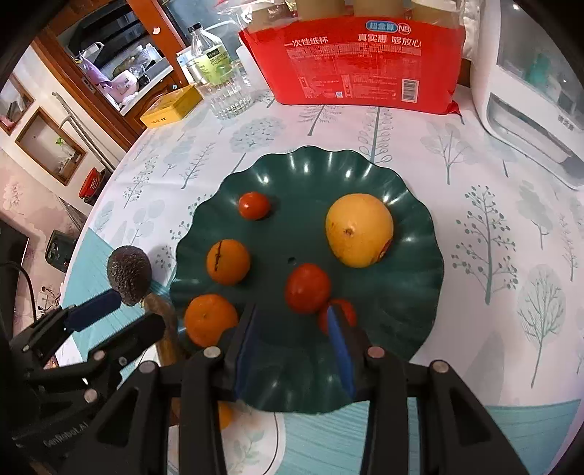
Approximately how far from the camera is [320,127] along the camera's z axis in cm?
26.7

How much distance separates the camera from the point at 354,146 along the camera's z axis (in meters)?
0.238

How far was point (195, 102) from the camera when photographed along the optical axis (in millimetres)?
422

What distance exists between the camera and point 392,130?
235 millimetres

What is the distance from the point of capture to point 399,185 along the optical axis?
0.175m

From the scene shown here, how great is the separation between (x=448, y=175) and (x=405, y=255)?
0.123 meters

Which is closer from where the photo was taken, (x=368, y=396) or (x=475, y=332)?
(x=368, y=396)

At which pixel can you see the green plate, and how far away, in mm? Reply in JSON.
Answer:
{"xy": [298, 207], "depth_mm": 216}

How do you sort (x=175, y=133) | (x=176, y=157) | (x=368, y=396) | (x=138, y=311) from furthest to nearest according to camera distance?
(x=175, y=133) → (x=176, y=157) → (x=138, y=311) → (x=368, y=396)

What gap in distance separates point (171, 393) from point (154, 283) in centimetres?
22.2

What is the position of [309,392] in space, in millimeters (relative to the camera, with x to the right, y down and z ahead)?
(12, 104, 140)

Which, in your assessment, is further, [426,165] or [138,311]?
[138,311]

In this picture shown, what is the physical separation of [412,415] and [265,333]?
0.477 feet

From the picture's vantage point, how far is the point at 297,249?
0.653ft

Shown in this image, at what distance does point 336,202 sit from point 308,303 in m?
0.077

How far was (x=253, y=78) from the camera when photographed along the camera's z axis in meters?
0.328

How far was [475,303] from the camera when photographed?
0.465 ft

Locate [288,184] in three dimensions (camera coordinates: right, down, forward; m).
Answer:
(-0.004, -0.069, 0.225)
